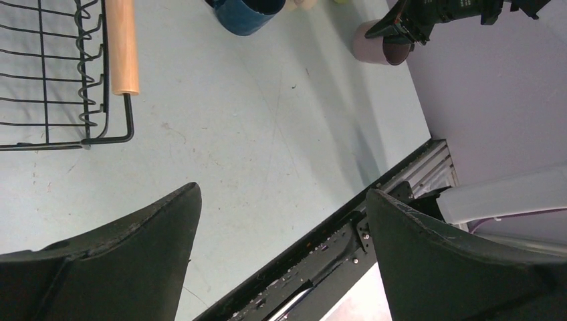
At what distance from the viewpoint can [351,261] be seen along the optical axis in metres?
0.571

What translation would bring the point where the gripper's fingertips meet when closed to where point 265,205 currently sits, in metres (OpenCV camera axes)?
(-0.032, 0.056, 0.334)

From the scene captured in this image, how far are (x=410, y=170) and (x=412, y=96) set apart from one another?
0.189 meters

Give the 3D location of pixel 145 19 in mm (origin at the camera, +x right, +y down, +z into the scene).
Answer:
(-196, -200, 400)

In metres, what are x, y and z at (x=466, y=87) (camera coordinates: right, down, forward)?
(0.437, -0.180, 0.687)

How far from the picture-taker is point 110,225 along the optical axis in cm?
9.4

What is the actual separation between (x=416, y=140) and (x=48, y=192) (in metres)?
0.732

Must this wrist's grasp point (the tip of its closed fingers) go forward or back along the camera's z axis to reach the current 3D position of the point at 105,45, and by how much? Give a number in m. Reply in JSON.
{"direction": "forward", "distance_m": 0.097}

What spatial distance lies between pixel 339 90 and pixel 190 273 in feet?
1.426

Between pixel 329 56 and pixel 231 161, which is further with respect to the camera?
pixel 329 56

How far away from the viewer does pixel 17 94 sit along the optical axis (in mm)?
320

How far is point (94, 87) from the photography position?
364 millimetres

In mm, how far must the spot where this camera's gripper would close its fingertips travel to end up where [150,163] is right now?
305

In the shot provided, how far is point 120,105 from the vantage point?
0.377 metres

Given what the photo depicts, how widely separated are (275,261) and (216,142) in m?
0.224

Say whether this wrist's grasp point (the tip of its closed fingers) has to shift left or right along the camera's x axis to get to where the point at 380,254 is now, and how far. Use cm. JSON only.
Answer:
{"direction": "right", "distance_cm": 4.4}

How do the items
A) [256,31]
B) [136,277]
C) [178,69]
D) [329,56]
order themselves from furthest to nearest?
[329,56] → [256,31] → [178,69] → [136,277]

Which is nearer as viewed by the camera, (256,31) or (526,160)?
(256,31)

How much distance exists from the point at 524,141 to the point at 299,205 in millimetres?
546

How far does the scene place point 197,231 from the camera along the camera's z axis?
422 mm

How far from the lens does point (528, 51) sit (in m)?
0.574

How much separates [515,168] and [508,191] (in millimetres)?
355

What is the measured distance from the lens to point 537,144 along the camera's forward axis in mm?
629

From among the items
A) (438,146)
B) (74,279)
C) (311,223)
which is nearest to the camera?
(74,279)

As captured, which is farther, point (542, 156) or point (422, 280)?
point (542, 156)

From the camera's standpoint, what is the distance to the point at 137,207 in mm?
381

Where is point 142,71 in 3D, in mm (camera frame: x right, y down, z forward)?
(-198, -124, 394)
